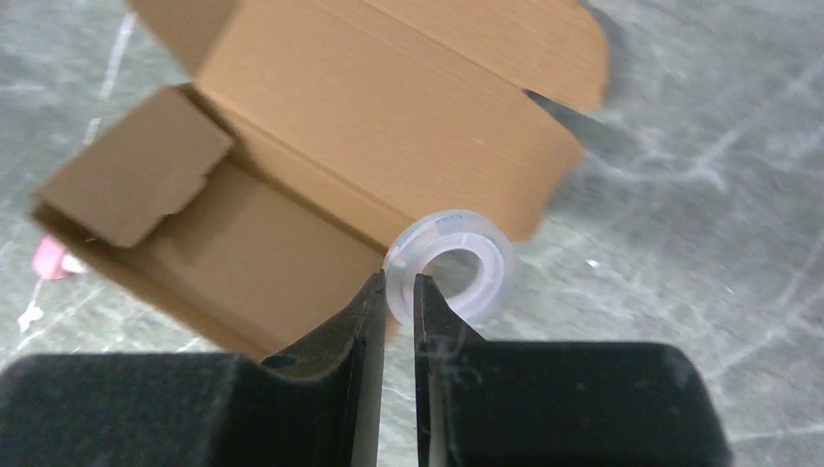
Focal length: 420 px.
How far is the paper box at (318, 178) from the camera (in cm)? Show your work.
Real span ≈ 25.7 cm
Opposite edges: (51, 178), (560, 178)
Apparent span = 560 - 51 = 509 px
Depth = focal length × real span / apparent span = 420 × 25.7 / 509 = 21.2 cm
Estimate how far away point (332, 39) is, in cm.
23.1
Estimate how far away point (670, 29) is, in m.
0.215
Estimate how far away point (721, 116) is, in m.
0.219
